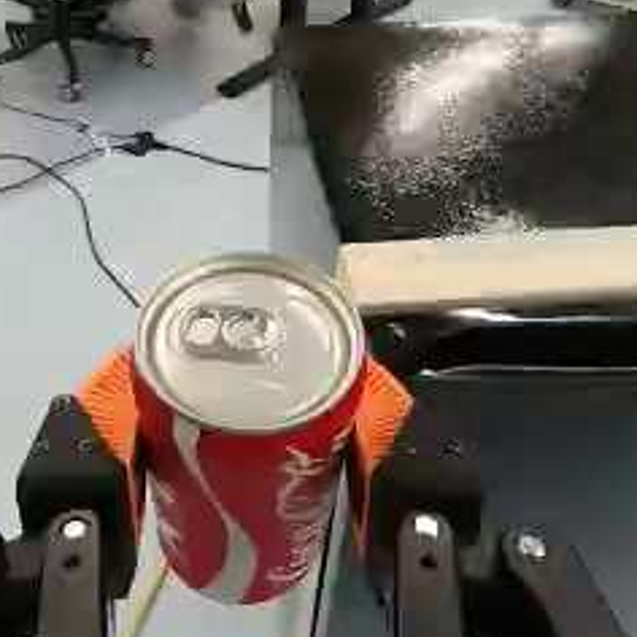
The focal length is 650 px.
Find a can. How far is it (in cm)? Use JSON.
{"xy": [249, 352], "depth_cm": 15.0}
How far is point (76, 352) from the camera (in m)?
1.346
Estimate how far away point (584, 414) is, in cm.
36.3
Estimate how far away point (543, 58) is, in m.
0.569
